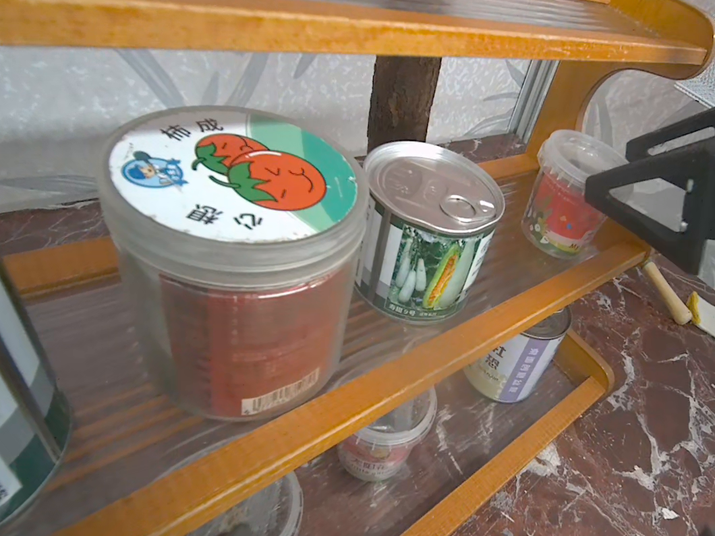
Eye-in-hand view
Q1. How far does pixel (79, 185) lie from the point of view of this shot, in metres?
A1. In this image, the depth of pixel (79, 185) is roughly 0.555 m.

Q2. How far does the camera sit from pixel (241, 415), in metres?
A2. The depth at pixel (241, 415) is 0.196 m.

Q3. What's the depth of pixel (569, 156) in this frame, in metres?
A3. Measured from the camera, pixel (569, 156) is 0.285 m away.

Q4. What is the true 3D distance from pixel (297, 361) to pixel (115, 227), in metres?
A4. Straight-line distance, pixel (297, 361) to pixel (115, 227): 0.072 m.

